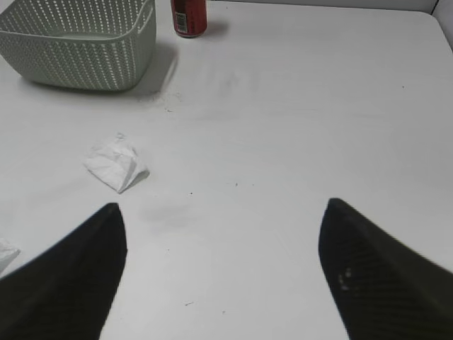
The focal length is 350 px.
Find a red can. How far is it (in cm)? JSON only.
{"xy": [189, 12], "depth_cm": 53.8}
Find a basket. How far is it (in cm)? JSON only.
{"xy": [74, 44], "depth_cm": 39.8}
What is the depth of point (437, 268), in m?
0.08
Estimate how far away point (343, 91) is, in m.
0.48
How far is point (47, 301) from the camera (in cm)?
7.1
